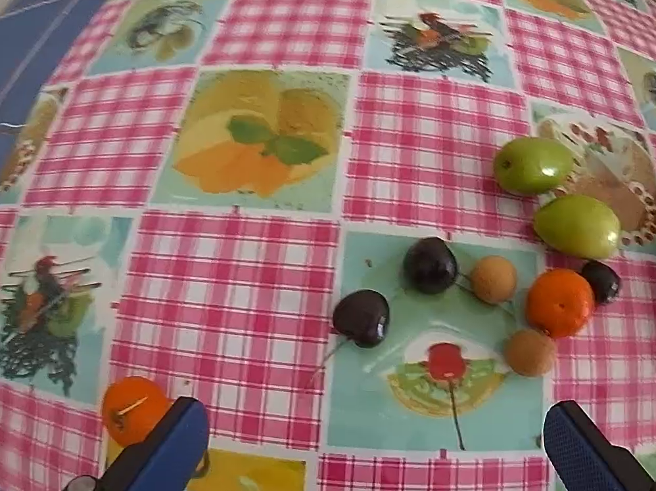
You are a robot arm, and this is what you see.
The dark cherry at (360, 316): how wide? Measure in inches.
1.0 inches.
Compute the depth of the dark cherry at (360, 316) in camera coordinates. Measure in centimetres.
19.0 centimetres.
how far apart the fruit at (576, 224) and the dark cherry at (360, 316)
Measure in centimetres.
12.2 centimetres.
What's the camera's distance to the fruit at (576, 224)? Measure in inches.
7.6 inches.
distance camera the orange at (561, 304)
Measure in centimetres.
18.3 centimetres.
